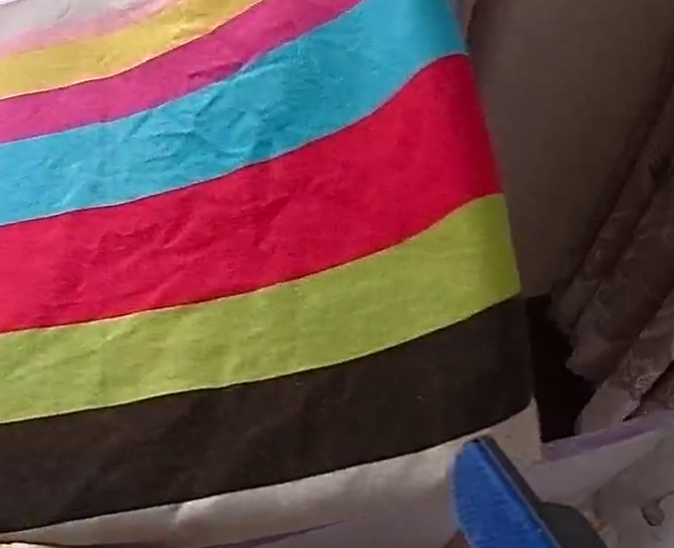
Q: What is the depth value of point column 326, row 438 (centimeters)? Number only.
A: 22.7
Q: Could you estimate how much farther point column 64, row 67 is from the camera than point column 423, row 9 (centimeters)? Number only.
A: 6.4
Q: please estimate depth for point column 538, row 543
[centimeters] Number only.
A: 8.4
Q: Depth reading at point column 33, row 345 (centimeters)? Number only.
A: 22.9
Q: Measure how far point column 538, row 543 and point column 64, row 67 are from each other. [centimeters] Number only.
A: 36.9
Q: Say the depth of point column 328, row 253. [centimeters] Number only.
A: 27.3
